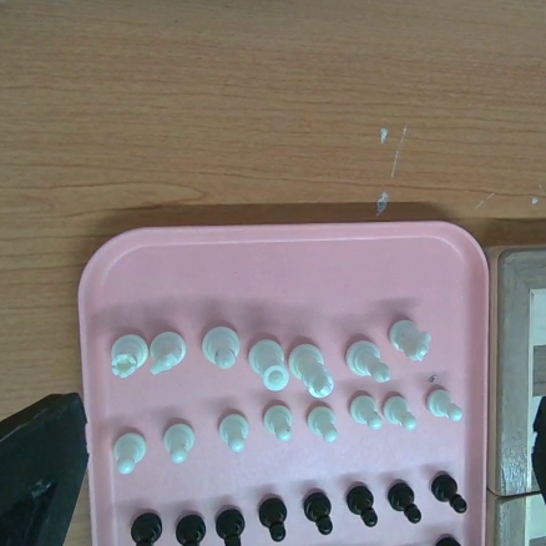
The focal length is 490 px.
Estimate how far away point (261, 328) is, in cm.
26.4
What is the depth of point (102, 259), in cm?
23.7
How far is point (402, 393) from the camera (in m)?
0.286
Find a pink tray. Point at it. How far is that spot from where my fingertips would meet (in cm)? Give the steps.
Where the fingertips would meet: at (310, 424), depth: about 9.5 cm
Pink tray: at (327, 284), depth: about 27.1 cm
Forward = object depth - fingertip depth = 27.1 - 9.5 = 17.6 cm
Right of the fingertips: about 1.1 cm
Down from the fingertips: about -1.5 cm
Total distance = sqrt(forward^2 + right^2 + down^2) = sqrt(17.6^2 + 1.1^2 + (-1.5)^2) = 17.7 cm
